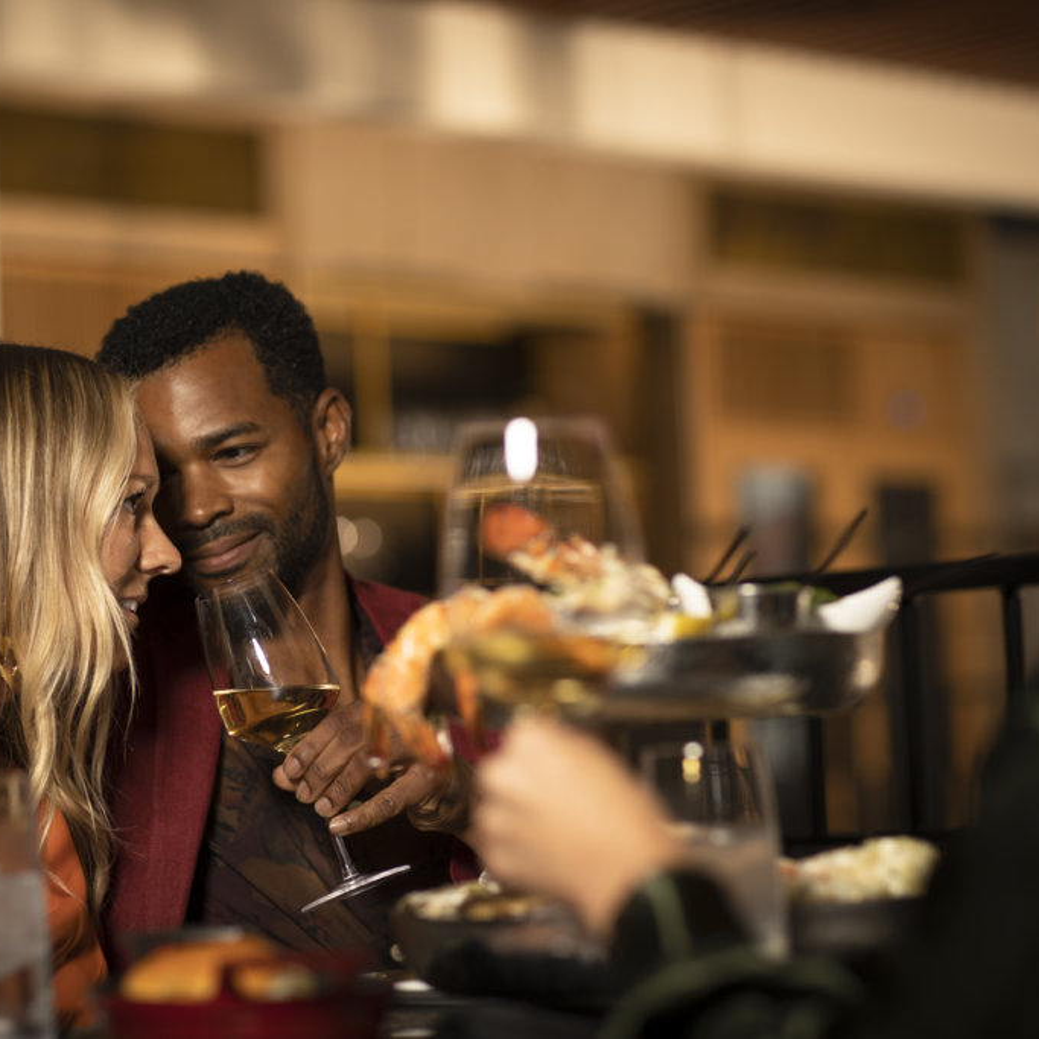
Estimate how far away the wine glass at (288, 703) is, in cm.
166.0
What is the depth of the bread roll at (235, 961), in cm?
98.8
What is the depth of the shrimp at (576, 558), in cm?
99.0
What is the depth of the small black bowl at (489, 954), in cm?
109.4
